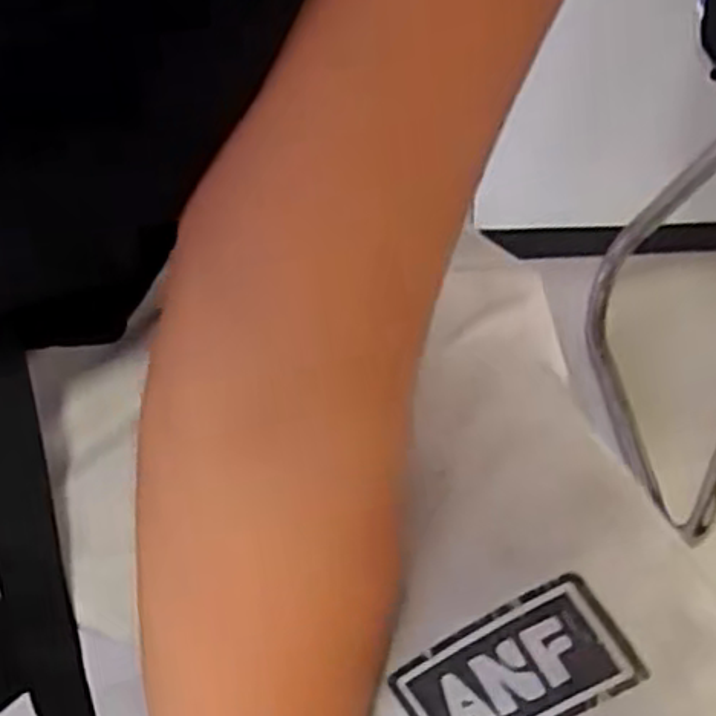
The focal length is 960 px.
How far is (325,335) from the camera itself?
27.1 cm

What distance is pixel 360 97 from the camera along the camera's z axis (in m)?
0.237

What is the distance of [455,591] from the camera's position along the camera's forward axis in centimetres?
32.6

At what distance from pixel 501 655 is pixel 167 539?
11.8cm

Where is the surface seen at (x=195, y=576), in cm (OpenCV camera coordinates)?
(-5.3, 7.2, 30.9)

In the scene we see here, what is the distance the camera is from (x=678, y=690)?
295 millimetres

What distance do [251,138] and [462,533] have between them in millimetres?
154

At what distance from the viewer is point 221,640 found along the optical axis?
30.9 cm

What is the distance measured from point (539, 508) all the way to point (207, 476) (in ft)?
0.377

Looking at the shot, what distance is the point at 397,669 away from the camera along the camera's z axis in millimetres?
332

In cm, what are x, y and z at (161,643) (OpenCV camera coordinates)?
(-6.9, 10.0, 32.8)

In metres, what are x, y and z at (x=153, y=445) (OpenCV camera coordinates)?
(-0.066, 0.030, 0.313)

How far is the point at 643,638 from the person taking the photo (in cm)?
30.3

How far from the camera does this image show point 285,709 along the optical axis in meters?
0.313

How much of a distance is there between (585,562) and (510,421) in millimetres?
61

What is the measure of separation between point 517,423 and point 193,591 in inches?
5.16

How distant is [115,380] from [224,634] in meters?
0.123

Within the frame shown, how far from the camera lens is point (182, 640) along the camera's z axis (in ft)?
1.038
